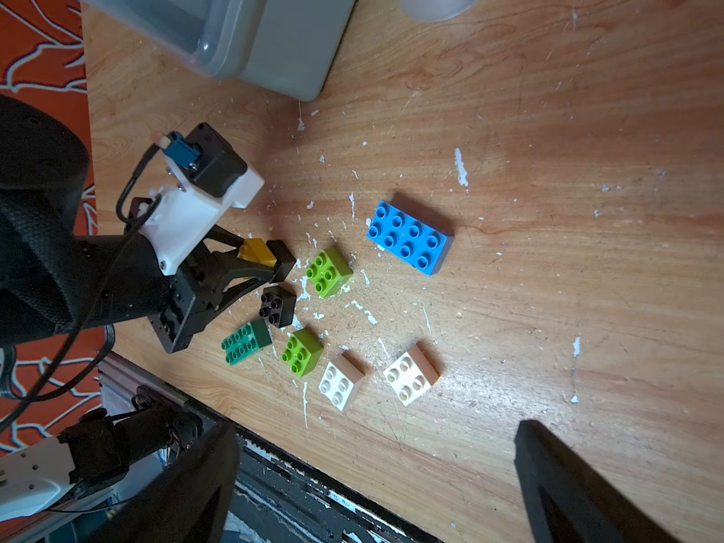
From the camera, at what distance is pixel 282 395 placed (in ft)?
1.199

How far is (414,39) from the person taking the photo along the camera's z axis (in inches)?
9.33

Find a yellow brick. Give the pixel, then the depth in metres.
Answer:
(255, 250), 0.319 metres

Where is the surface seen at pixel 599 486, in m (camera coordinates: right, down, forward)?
(0.052, 0.044, 0.065)

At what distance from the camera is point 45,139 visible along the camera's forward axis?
0.550 ft

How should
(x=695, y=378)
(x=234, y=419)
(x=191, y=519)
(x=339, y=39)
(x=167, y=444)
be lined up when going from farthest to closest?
1. (x=167, y=444)
2. (x=234, y=419)
3. (x=339, y=39)
4. (x=695, y=378)
5. (x=191, y=519)

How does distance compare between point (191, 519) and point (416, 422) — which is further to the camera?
point (416, 422)

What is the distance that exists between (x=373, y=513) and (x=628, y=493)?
0.221m

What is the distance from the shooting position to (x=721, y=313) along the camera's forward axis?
15.6cm

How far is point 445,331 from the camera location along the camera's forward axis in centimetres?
24.6

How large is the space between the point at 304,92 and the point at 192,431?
0.474m

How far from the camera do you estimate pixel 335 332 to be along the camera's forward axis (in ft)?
1.024

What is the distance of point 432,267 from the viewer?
0.226m

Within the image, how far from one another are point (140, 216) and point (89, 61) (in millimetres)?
602

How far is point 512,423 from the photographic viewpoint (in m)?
0.223

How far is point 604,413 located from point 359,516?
0.831 ft

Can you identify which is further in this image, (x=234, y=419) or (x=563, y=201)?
(x=234, y=419)

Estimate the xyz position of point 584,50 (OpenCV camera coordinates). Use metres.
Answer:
(0.137, -0.127, 0.178)
